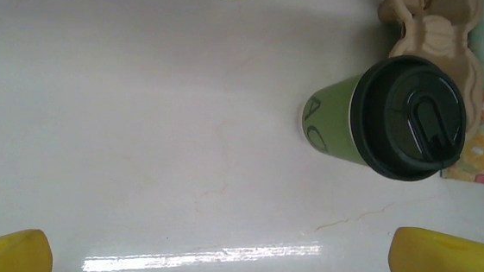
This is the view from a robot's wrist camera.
[request] In the camera view, is neither 'the gripper is left of the black lid' nor 'the black lid is right of the gripper' false?
A. yes
B. no
[reply] A
[request] If I flick the black lid sideways toward whichever left-or-right border of the image is farthest, does it go right or left?
A. right
B. left
[reply] B
